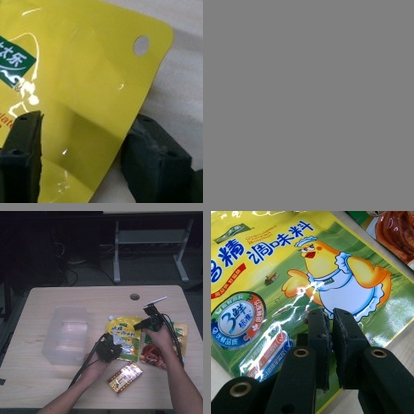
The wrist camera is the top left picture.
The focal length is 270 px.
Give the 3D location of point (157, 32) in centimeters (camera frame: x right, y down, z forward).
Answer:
(1.9, -2.5, 10.0)

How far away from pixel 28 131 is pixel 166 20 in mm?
87

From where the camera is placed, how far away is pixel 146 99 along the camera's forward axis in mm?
123

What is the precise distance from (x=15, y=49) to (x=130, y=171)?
0.227 ft

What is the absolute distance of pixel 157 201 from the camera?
0.238 ft

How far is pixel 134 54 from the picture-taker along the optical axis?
9.7cm

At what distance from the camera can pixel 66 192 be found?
3.61 inches

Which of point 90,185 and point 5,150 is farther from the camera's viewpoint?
point 90,185

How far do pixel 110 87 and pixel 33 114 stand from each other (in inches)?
1.12

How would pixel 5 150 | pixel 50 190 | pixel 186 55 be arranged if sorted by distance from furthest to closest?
pixel 186 55
pixel 50 190
pixel 5 150

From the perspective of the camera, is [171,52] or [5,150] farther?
[171,52]

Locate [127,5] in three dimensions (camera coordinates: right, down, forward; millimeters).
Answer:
(12, -47, 137)

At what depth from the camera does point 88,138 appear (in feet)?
0.306

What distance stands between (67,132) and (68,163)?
0.011m

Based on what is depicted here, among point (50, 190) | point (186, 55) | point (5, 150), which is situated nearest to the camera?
point (5, 150)

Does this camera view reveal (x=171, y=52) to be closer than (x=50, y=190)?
No

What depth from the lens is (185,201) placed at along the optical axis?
0.072 m

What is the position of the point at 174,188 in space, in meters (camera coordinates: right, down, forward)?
(0.018, 0.023, 0.072)

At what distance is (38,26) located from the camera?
113 millimetres

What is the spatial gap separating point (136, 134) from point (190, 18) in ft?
0.231

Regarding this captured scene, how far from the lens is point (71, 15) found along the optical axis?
109 millimetres

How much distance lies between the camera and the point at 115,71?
96mm
